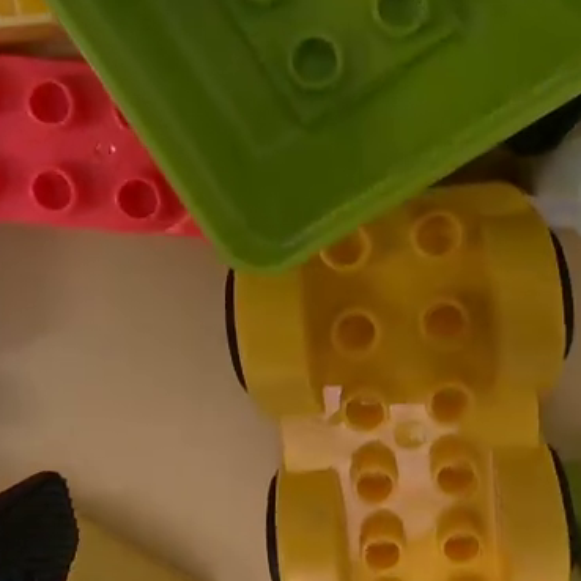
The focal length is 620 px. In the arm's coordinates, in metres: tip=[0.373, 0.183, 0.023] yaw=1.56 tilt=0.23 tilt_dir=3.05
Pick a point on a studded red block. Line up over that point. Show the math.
Studded red block: pixel (41, 147)
Going straight down, the gripper lands at: (368, 434)
Error right in the image: about -0.062 m
Error up in the image: about 0.053 m
Image right, in the arm's axes = (cos(yaw), sin(yaw)) = (cos(1.56), sin(1.56)) = (0.011, 1.000)
Image up, in the arm's axes = (-sin(yaw), cos(yaw)) = (-1.000, 0.011)
Move = error right * image right + error up * image up = -0.062 * (0.011, 1.000) + 0.053 * (-1.000, 0.011) = (-0.054, -0.061) m
Target = tip + move = (0.373, 0.183) + (-0.054, -0.061) = (0.319, 0.122) m
Length of the move = sqrt((-0.054)^2 + (-0.061)^2) = 0.081 m
Lined up before the move (within 0.02 m)? 0.081 >= 0.02, so no
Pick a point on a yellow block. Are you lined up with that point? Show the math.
Yellow block: pixel (402, 356)
Going straight down, the gripper lands at: (368, 434)
Error right in the image: about 0.007 m
Error up in the image: about 0.016 m
Image right, in the arm's axes = (cos(yaw), sin(yaw)) = (cos(1.56), sin(1.56)) = (0.011, 1.000)
Image up, in the arm's axes = (-sin(yaw), cos(yaw)) = (-1.000, 0.011)
Move = error right * image right + error up * image up = 0.007 * (0.011, 1.000) + 0.016 * (-1.000, 0.011) = (-0.016, 0.007) m
Target = tip + move = (0.373, 0.183) + (-0.016, 0.007) = (0.357, 0.190) m
Length of the move = sqrt((-0.016)^2 + 0.007^2) = 0.017 m
Lined up (within 0.02 m)? 0.017 < 0.02, so yes
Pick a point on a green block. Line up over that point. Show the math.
Green block: pixel (310, 54)
Going straight down, the gripper lands at: (368, 434)
Error right in the image: about -0.009 m
Error up in the image: about 0.068 m
Image right, in the arm's axes = (cos(yaw), sin(yaw)) = (cos(1.56), sin(1.56)) = (0.011, 1.000)
Image up, in the arm's axes = (-sin(yaw), cos(yaw)) = (-1.000, 0.011)
Move = error right * image right + error up * image up = -0.009 * (0.011, 1.000) + 0.068 * (-1.000, 0.011) = (-0.068, -0.008) m
Target = tip + move = (0.373, 0.183) + (-0.068, -0.008) = (0.305, 0.175) m
Length of the move = sqrt((-0.068)^2 + (-0.008)^2) = 0.068 m
Lined up before the move (within 0.02 m)? 0.068 >= 0.02, so no
